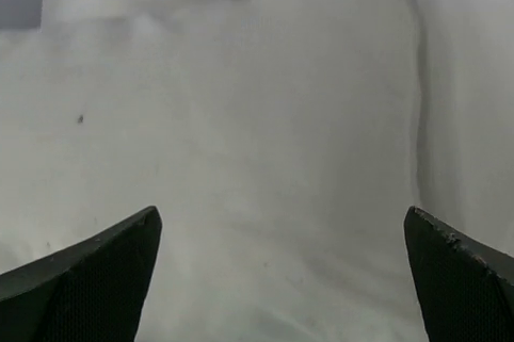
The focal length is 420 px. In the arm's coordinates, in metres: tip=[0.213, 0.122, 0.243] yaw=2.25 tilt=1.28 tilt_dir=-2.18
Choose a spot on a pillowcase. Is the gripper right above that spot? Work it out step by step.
Pillowcase: pixel (260, 131)
Where the gripper would land: (491, 250)
Error right in the image ≈ -0.096 m
Error up in the image ≈ 0.076 m
Image right, in the arm's axes = (cos(yaw), sin(yaw)) = (cos(2.25), sin(2.25)) = (-0.628, 0.778)
Image up, in the arm's axes = (-sin(yaw), cos(yaw)) = (-0.778, -0.628)
Move = error right * image right + error up * image up = -0.096 * (-0.628, 0.778) + 0.076 * (-0.778, -0.628) = (0.001, -0.122) m
New position = tip + move = (0.213, 0.122) + (0.001, -0.122) = (0.214, 0.000) m
Length of the move = sqrt(0.001^2 + (-0.122)^2) = 0.122 m
Lined up (within 0.02 m)? 0.122 >= 0.02, so no
